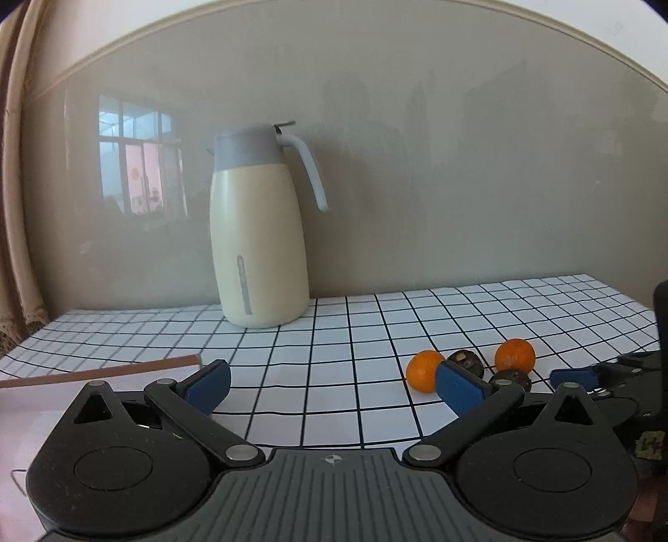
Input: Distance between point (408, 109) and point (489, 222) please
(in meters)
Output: 0.238 meters
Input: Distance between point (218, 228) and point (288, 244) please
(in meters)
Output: 0.097 meters
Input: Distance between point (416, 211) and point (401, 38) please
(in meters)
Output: 0.309 meters
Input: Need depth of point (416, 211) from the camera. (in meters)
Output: 0.485 meters
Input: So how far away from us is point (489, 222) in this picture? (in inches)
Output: 19.2 inches
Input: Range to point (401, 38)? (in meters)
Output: 0.390 meters
